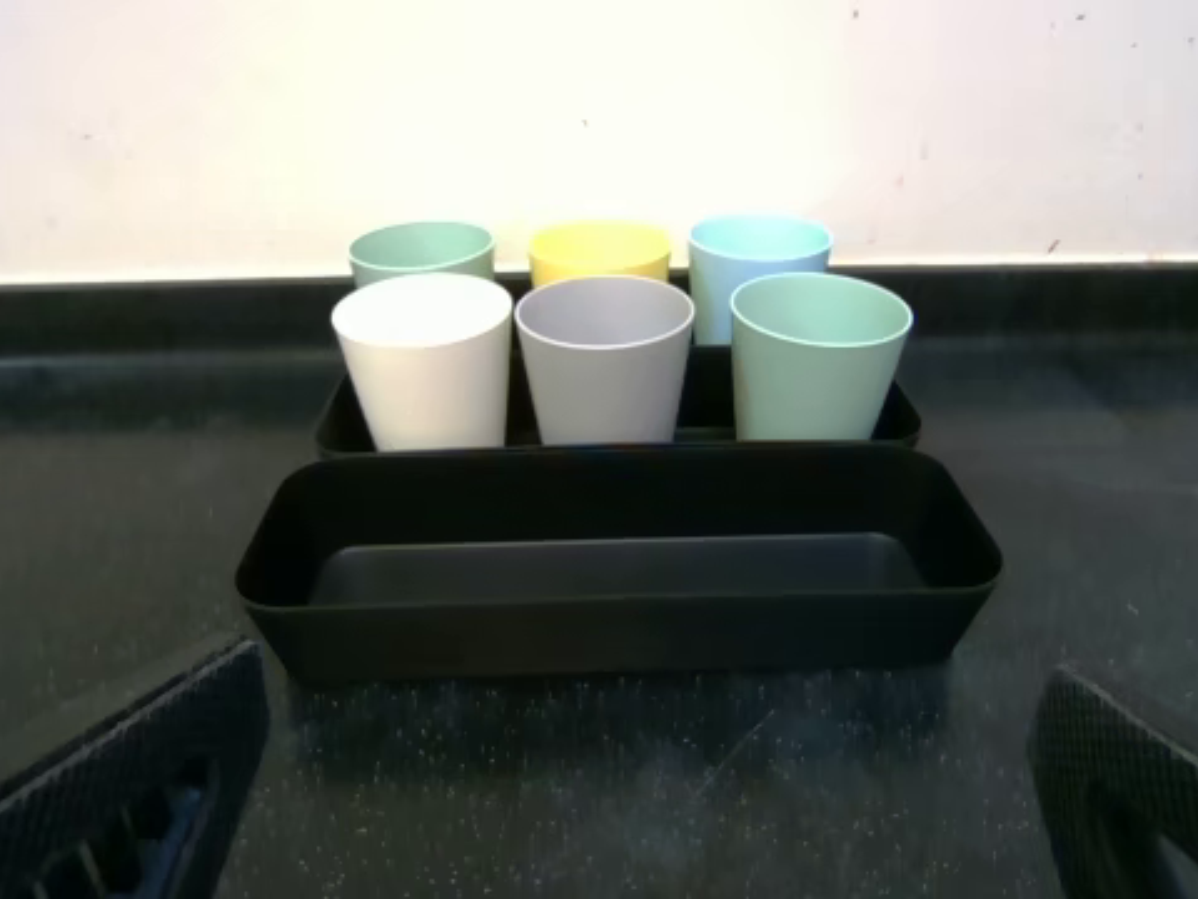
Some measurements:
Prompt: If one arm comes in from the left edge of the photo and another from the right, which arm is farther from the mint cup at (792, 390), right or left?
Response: left

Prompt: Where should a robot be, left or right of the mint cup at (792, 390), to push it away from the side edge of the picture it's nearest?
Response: right

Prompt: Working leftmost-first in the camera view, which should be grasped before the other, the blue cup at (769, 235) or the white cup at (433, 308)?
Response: the white cup

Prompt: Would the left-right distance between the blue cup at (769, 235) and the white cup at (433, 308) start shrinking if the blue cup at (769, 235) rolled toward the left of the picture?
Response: yes

